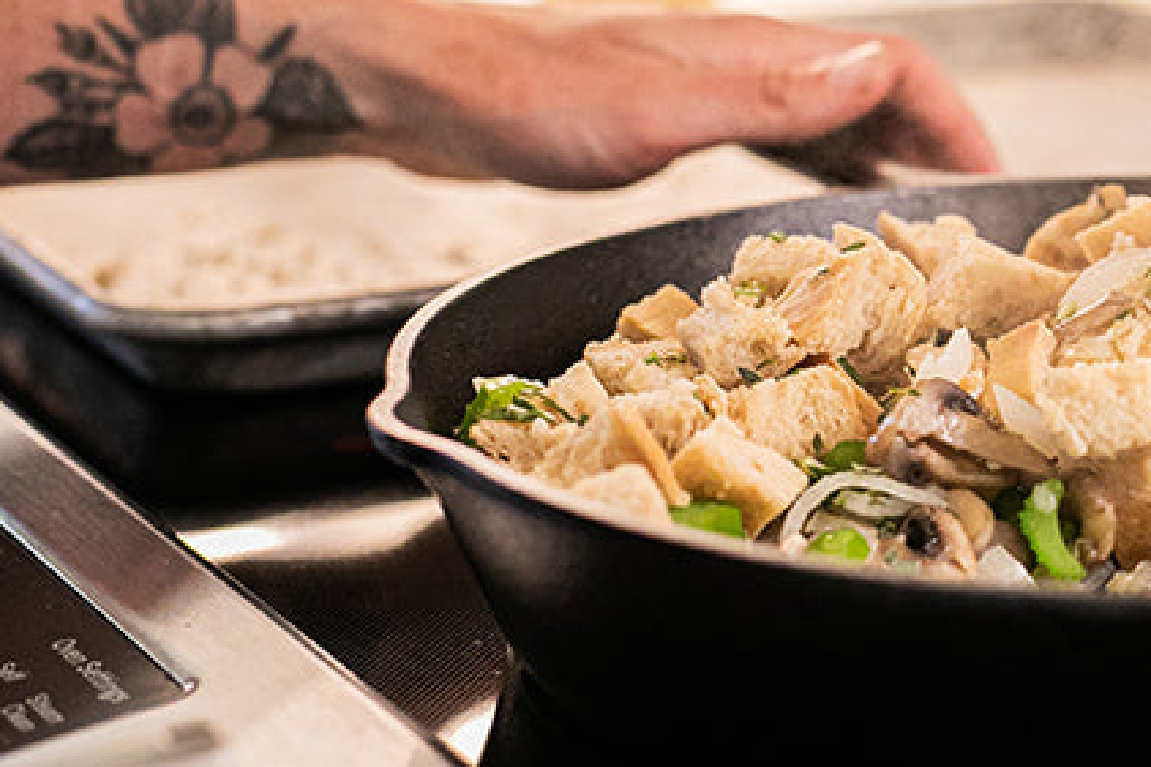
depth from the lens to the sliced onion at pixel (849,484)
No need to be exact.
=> 67cm
